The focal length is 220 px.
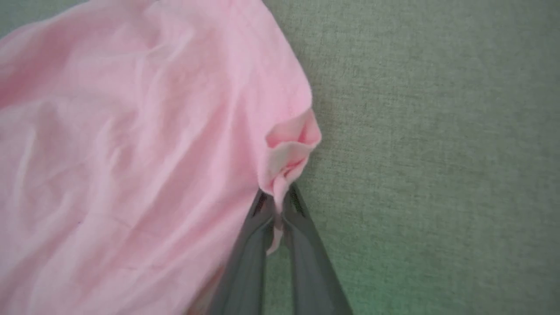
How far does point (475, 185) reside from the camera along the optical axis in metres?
0.10

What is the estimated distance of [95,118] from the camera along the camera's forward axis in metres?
0.13

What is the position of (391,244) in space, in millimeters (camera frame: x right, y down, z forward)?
(51, 40, 96)

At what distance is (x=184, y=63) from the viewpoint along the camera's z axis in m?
0.13

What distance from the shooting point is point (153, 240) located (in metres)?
0.11

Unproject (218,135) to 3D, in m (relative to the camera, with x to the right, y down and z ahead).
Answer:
(-0.033, -0.012, 0.121)

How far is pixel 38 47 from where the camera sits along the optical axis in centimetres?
13.5

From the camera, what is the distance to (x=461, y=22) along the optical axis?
0.13 m

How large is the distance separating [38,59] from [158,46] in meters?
0.09

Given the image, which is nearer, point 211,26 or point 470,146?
point 470,146

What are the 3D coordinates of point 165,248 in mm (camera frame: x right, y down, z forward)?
(-58, 47, 110)

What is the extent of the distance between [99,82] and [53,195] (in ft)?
0.24

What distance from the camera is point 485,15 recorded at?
0.426 ft

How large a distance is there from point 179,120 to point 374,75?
0.375ft

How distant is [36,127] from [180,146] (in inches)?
3.83

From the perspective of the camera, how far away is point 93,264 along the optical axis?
0.352ft

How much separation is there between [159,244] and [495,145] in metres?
0.18

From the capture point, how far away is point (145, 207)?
11.4 cm

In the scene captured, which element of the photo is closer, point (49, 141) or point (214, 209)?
point (214, 209)

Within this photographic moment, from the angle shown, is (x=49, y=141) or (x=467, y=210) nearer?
(x=467, y=210)

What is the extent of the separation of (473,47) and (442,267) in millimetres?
126
